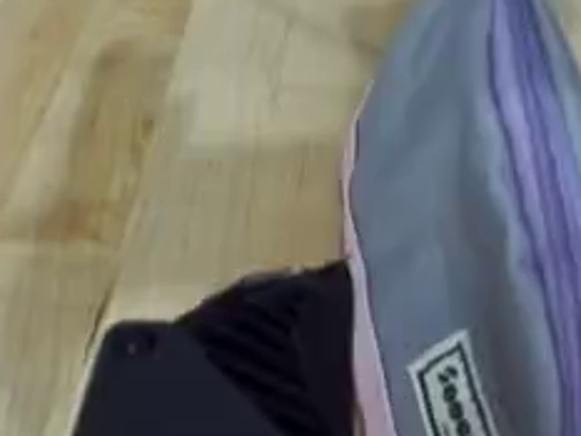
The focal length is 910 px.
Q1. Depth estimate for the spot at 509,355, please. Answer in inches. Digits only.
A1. 8

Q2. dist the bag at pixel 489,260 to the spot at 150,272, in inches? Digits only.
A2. 6

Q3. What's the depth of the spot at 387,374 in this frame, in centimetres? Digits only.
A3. 25

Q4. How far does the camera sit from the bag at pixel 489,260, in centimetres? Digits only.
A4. 21

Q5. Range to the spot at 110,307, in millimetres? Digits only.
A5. 314

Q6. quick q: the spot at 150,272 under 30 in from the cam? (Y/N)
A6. Y

